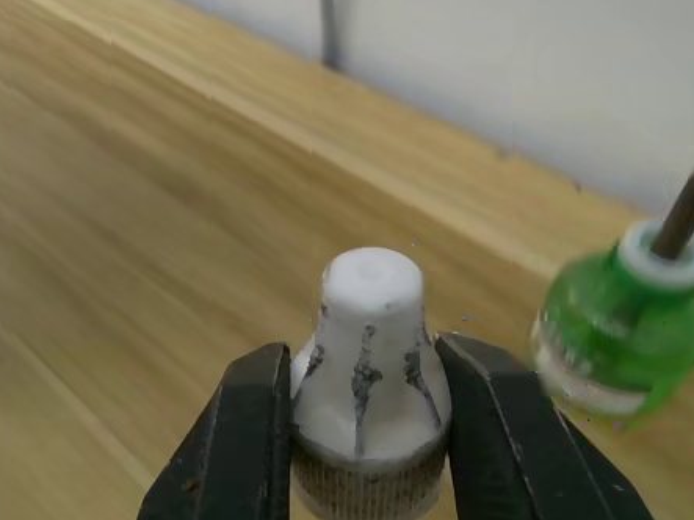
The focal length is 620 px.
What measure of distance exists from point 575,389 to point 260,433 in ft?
0.399

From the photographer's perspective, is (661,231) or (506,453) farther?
(661,231)

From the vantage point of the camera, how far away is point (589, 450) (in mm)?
68

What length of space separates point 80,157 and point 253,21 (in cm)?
15.8

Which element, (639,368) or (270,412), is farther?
(639,368)

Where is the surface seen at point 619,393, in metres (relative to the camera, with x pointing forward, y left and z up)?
(0.162, -0.072, -0.035)

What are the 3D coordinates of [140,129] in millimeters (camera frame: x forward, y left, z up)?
(262, 90, 57)

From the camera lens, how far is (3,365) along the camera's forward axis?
0.579 ft

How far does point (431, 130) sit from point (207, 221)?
10.7 cm

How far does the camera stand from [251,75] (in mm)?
294

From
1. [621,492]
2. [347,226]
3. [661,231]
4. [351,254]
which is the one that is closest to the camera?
[621,492]

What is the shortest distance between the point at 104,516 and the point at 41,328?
6.8cm

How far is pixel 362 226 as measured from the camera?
0.734ft

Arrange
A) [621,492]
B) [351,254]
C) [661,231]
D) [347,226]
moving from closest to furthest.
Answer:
[621,492]
[351,254]
[661,231]
[347,226]

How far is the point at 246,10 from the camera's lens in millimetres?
359

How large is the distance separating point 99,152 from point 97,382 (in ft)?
0.379

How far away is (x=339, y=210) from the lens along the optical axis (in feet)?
0.752

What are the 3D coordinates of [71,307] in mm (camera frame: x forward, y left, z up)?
(192, 90, -16)

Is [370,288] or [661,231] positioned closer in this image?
[370,288]

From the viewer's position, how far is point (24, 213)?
0.223 metres

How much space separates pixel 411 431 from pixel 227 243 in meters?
0.145

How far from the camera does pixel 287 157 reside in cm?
25.1

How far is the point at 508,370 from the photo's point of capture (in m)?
0.080
